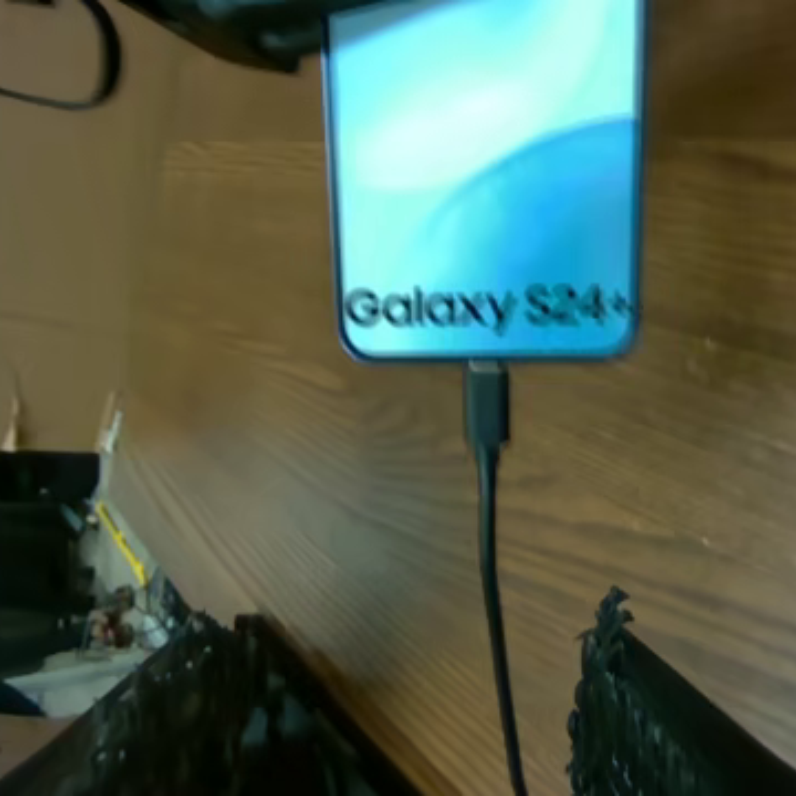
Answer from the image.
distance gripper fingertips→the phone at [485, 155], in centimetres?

My estimate: 12 centimetres.

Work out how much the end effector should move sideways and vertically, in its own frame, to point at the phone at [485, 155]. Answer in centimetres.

Go 1 centimetre right and 5 centimetres up.

